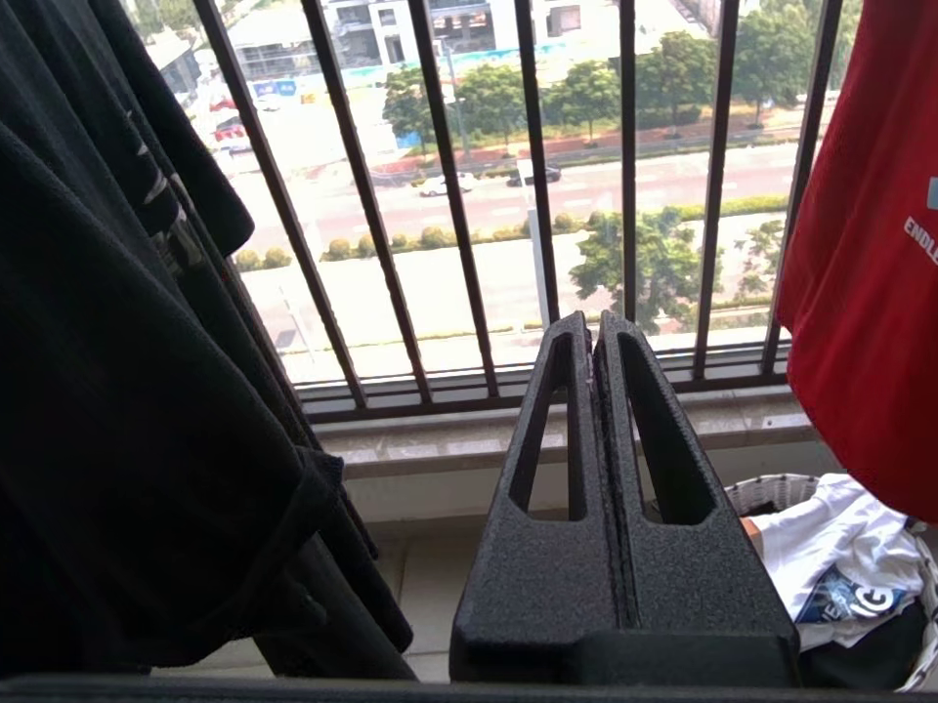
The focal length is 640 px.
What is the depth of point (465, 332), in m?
1.188
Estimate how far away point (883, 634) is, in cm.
82.9
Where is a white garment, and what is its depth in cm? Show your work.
Location: (840, 555)
Endpoints: (814, 494), (873, 628)
Apparent size = √((873 − 814)² + (628 − 494)²) = 146 px
Real size ≈ 19.8 cm
Distance = focal length × real size ÷ apparent size = 640 × 19.8 ÷ 146 = 86.8 cm
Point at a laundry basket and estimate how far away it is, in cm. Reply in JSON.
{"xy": [784, 489], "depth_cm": 102.3}
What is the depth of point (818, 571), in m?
0.889
